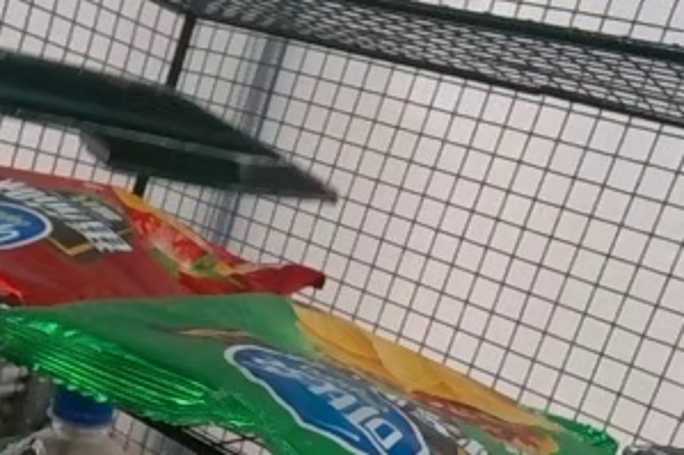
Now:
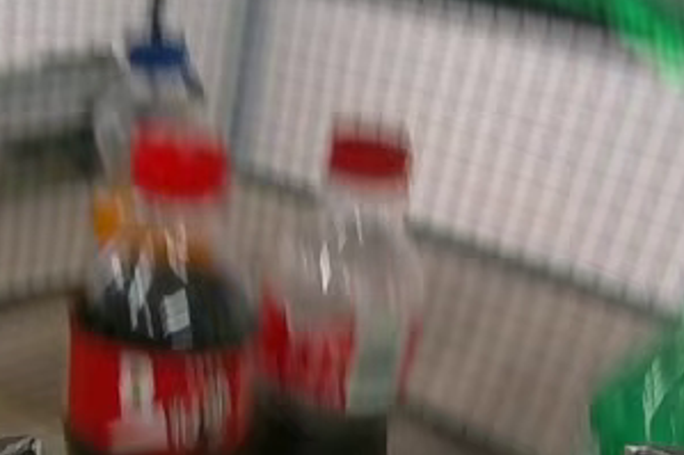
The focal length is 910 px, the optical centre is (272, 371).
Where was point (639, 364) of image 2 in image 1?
out of view
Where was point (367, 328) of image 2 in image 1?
out of view
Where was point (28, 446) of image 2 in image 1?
on the gripper
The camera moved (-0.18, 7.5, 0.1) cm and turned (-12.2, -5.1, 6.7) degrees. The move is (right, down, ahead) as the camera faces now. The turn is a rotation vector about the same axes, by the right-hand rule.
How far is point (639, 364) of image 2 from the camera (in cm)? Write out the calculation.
Same point in image 1: out of view, so can't triangulate
Depth ~ 25.9 cm
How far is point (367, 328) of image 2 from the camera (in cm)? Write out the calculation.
Same point in image 1: out of view, so can't triangulate
Depth ~ 31.2 cm
